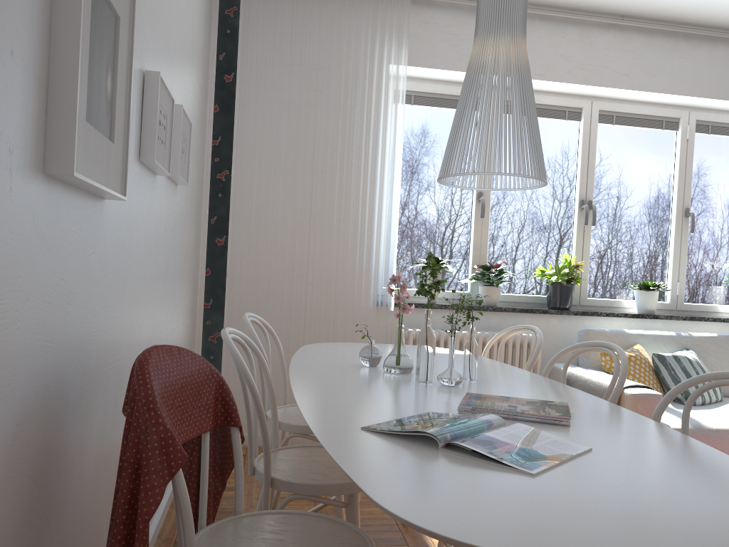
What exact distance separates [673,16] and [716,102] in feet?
2.40

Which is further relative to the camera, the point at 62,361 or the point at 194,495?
the point at 194,495

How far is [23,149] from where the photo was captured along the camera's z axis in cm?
101

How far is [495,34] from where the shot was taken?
1.63 meters

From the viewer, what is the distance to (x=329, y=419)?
145 cm

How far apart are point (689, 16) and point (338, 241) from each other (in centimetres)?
275

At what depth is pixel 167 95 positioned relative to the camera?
6.80 ft

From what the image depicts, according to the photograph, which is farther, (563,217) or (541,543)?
(563,217)

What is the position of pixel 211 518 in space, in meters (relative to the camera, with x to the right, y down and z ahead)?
(-0.38, 0.58, 1.55)

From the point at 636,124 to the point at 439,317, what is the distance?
2.05m

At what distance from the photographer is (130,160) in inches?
70.3

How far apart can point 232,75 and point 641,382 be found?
3013 millimetres

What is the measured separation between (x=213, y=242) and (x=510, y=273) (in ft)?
6.39

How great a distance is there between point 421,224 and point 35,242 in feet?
11.2

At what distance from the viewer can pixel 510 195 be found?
4.43m

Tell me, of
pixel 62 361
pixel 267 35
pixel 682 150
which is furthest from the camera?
pixel 682 150

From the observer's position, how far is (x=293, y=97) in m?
3.84

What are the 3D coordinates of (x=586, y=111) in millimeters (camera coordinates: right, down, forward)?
(1573, -1223, 4462)

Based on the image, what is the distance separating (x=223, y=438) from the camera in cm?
160

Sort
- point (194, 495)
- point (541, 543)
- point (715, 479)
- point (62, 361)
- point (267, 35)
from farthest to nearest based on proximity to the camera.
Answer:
1. point (267, 35)
2. point (194, 495)
3. point (62, 361)
4. point (715, 479)
5. point (541, 543)

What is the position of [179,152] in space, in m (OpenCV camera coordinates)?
(-0.71, -0.51, 2.41)

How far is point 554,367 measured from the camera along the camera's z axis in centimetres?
396

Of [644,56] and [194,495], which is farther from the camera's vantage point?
[644,56]
